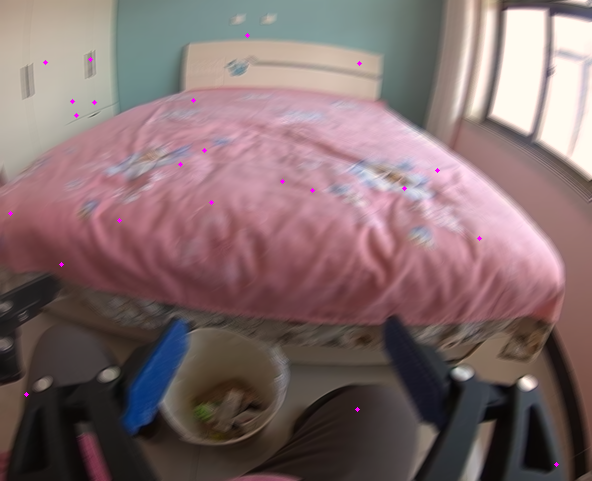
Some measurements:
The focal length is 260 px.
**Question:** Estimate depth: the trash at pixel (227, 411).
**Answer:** 21.2 inches

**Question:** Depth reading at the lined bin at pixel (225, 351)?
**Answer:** 21.7 inches

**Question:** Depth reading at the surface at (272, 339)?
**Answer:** 20.1 inches

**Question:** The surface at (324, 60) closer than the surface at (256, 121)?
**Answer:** no

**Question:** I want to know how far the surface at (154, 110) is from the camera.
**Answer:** 47.7 inches

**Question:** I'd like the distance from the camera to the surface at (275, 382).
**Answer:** 16.1 inches

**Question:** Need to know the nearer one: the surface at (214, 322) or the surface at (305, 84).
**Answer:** the surface at (214, 322)

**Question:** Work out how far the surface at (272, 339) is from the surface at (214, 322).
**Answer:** 4.9 inches

